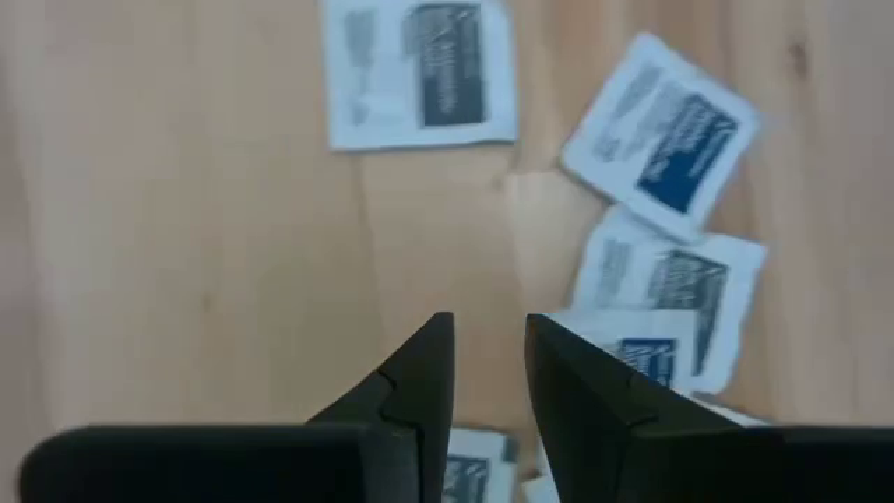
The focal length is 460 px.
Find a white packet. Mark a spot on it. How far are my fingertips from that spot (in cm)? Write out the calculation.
Where the fingertips would meet: at (491, 329), depth ~ 10.9 cm
White packet: at (416, 53), depth ~ 13.4 cm
Ahead = object depth - fingertip depth = 13.4 - 10.9 = 2.5 cm
Right of the fingertips ~ -2.0 cm
Down from the fingertips ~ -7.7 cm
Total distance = sqrt(ahead**2 + right**2 + down**2) = sqrt(2.5**2 + (-2.0)**2 + (-7.7)**2) = 8.3 cm
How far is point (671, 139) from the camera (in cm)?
14.2
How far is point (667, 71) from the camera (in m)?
0.142
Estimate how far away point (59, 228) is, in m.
0.126
